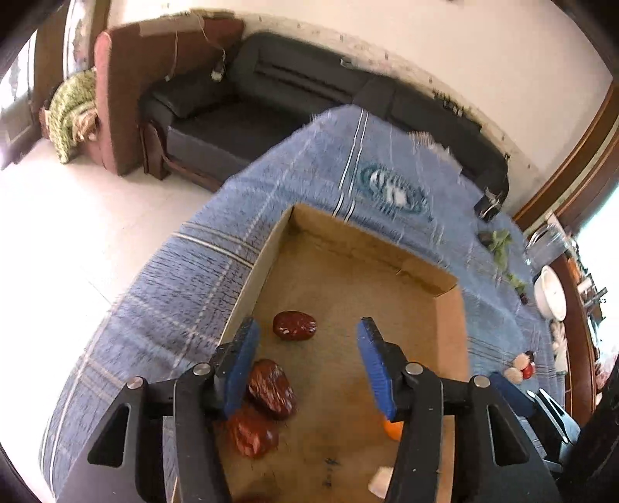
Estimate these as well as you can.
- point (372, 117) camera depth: 507 mm
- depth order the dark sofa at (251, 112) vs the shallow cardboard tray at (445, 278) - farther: the dark sofa
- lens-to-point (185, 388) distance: 63 mm
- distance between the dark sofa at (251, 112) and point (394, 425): 1358 mm
